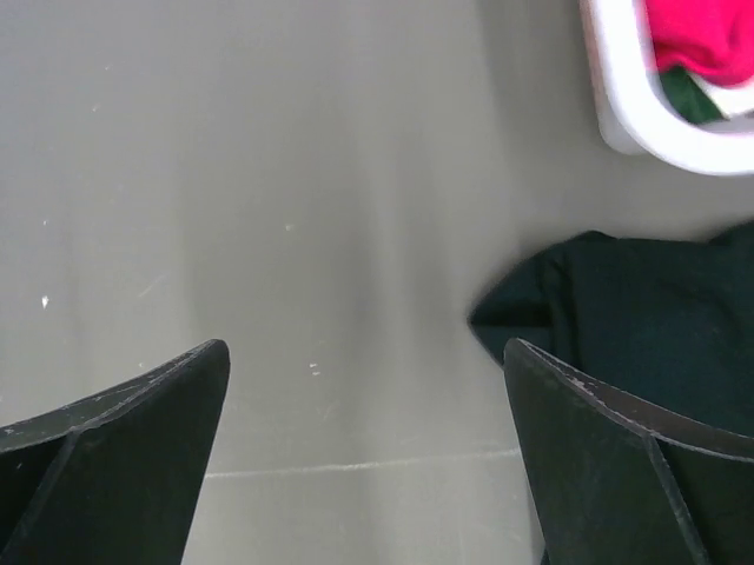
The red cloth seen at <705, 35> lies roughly 7.1 in from the fingertips.
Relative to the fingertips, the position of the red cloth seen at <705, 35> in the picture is higher.
